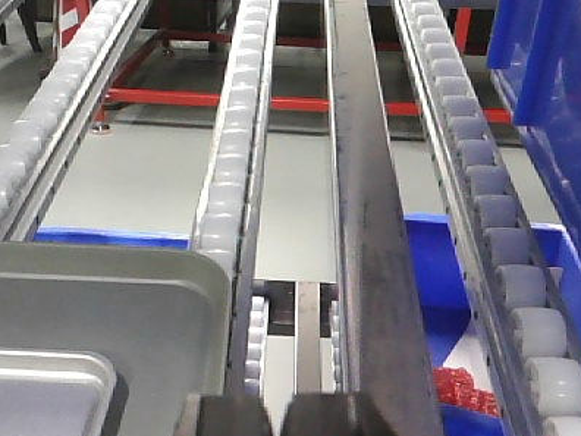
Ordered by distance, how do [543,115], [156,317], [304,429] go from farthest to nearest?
[543,115], [156,317], [304,429]

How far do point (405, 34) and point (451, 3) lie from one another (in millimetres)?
225

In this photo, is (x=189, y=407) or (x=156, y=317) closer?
(x=189, y=407)

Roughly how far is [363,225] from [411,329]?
8.7cm

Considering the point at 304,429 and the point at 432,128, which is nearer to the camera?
the point at 304,429

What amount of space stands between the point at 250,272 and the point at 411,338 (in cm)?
10.4

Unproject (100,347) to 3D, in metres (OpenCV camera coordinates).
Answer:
(-0.089, 0.060, 0.333)

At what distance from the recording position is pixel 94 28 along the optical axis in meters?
0.689

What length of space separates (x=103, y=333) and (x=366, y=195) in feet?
0.598

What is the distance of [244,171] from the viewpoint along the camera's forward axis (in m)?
0.488

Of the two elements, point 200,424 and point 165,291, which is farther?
point 165,291

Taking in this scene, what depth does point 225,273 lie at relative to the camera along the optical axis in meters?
0.375

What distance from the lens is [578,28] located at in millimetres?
450

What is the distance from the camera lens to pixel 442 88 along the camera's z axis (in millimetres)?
612

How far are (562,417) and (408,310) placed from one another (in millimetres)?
84

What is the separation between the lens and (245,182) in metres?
0.476

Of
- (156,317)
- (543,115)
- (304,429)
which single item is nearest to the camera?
(304,429)

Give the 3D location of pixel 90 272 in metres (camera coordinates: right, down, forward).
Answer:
(-0.106, 0.029, 0.378)

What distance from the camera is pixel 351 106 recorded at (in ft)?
1.797

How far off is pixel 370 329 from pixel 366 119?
230 mm

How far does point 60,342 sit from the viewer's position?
1.095 ft

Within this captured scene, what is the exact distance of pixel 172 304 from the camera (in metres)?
0.362

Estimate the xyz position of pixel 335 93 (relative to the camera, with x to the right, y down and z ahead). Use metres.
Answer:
(0.034, -0.096, 0.565)
